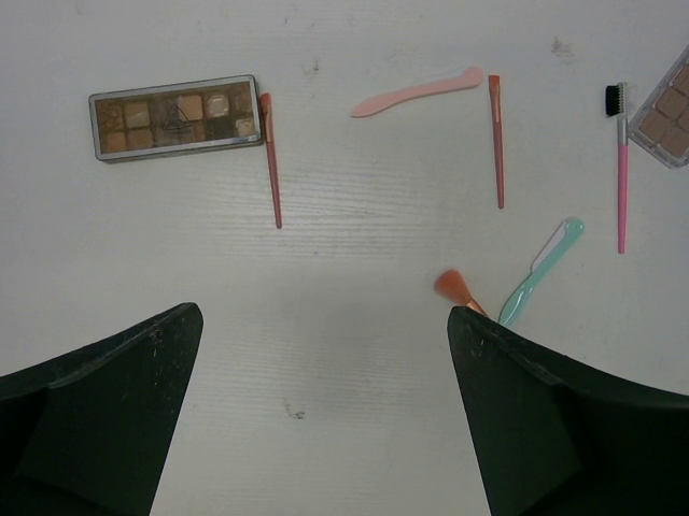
So how far away from us is the pink spatula located at (x=418, y=92) in this picture in cm? Round it. Tell me briefly.
Answer:
The estimated depth of the pink spatula located at (x=418, y=92) from the camera is 32 cm.
camera to the brown palette located at (x=176, y=116) distance pls
Answer in cm. Round it. Tell me briefly.
Answer:
The camera is separated from the brown palette located at (x=176, y=116) by 32 cm.
The orange brush located at (x=454, y=286) — depth in cm? Round it. Tell me briefly.
Answer:
The orange brush located at (x=454, y=286) sits 33 cm from the camera.
Distance of the red stick located at (x=271, y=158) from the lens in cm? Round it. Tell me briefly.
Answer:
The red stick located at (x=271, y=158) appears at a camera distance of 33 cm.
Roughly how far is the mint applicator located at (x=542, y=271) from the brown palette located at (x=176, y=116) in the actual scene in cm? Round it. Tell me briefly.
Answer:
Straight-line distance, the mint applicator located at (x=542, y=271) to the brown palette located at (x=176, y=116): 31 cm.
